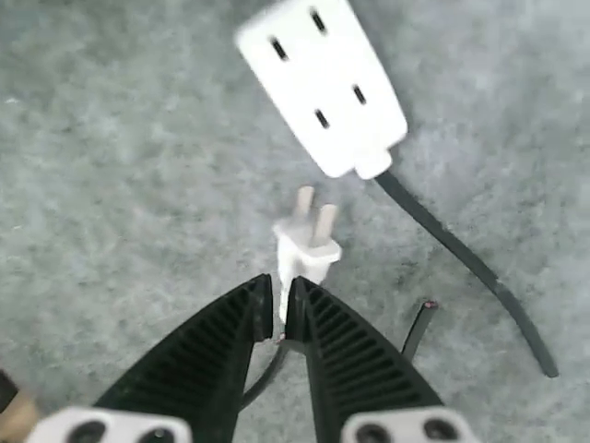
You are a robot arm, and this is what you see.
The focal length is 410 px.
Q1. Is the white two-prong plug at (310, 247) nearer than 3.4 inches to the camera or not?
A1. No

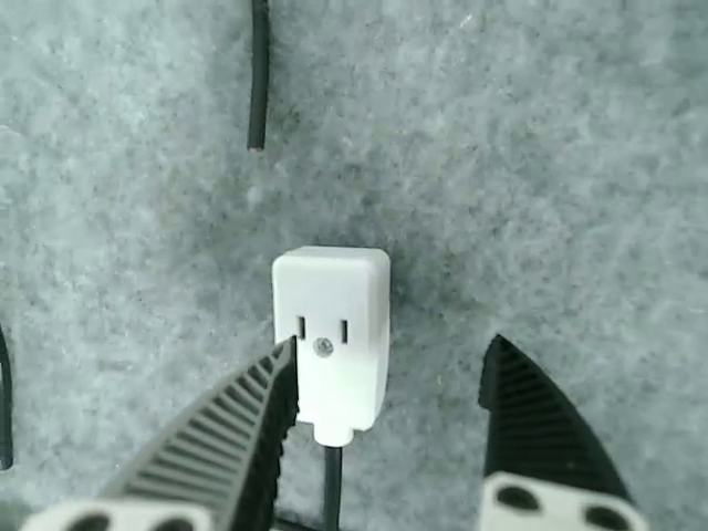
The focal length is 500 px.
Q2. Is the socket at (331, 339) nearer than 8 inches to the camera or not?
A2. Yes

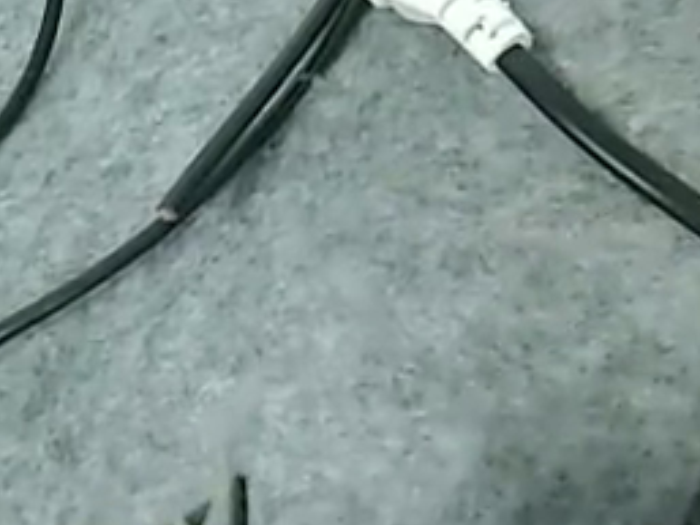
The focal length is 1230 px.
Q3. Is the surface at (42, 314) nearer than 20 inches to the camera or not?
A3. Yes

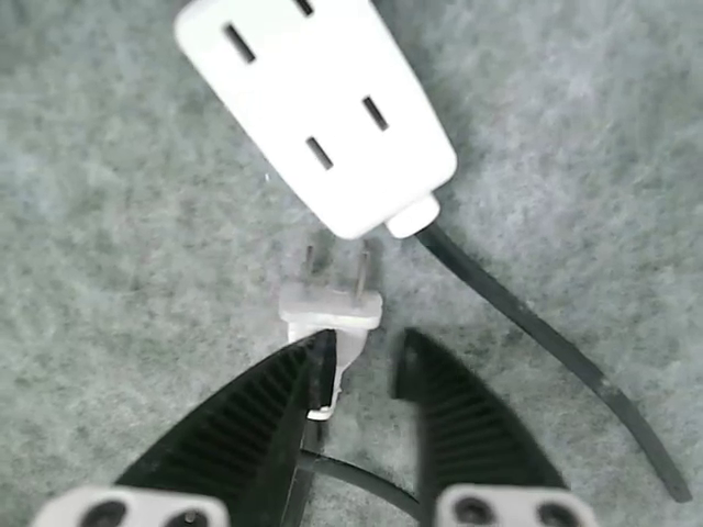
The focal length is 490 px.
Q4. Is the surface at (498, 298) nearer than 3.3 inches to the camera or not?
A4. No

